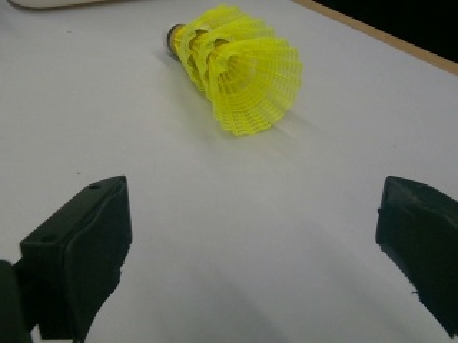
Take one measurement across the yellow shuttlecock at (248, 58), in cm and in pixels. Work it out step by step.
Physical size ≈ 6.1 cm
Edge pixels: (201, 91), (279, 37)
Size in the image = sqrt((279 - 201)^2 + (91 - 37)^2) = 95 px
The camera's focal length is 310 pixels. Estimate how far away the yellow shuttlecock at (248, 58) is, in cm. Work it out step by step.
Distance from the camera = focal length * physical size / size in the image = 310 * 6.1 / 95 = 19.9 cm
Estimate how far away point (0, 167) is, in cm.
16.8
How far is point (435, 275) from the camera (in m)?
0.074
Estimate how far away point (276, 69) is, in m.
0.210
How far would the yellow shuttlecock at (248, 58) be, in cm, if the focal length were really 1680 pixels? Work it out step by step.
Distance from the camera = focal length * physical size / size in the image = 1680 * 6.1 / 95 = 107.9 cm
